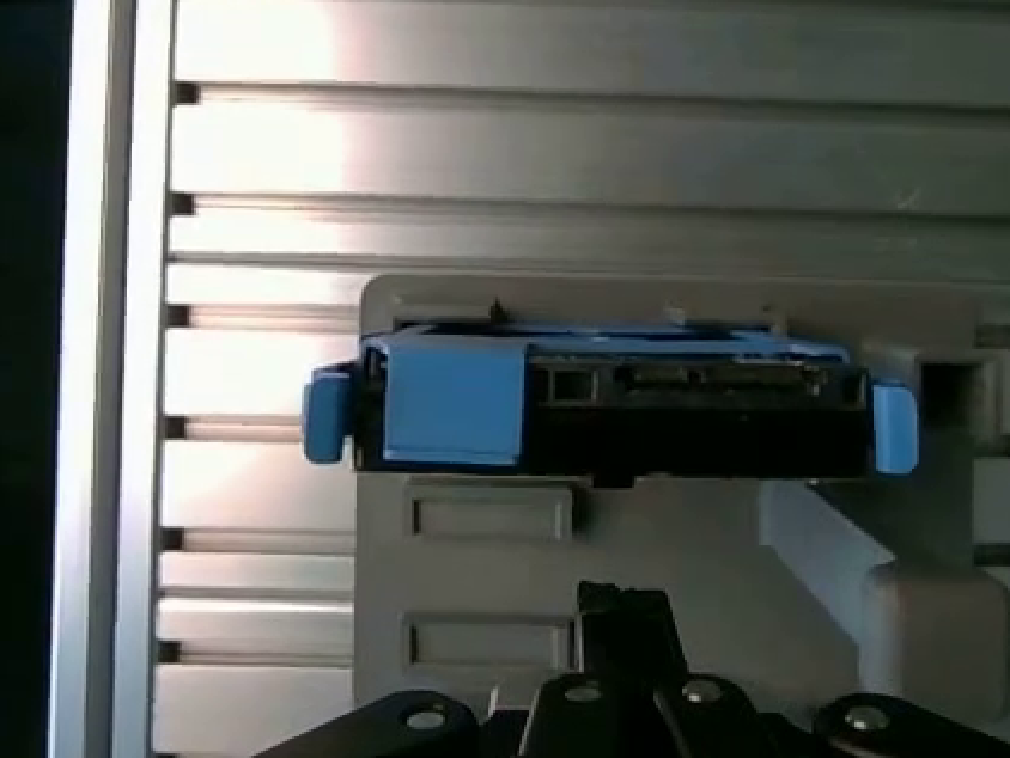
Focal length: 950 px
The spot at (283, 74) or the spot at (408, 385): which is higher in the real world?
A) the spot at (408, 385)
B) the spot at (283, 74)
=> A)
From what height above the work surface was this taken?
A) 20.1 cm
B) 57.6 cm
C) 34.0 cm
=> C)
